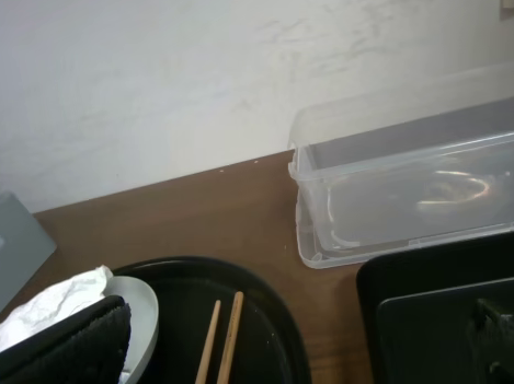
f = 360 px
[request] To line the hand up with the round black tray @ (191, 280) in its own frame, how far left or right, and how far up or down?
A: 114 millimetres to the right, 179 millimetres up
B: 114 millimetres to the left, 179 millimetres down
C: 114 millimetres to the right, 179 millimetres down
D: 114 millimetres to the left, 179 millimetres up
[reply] B
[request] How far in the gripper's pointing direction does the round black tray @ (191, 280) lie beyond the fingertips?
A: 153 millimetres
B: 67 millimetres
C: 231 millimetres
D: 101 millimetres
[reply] C
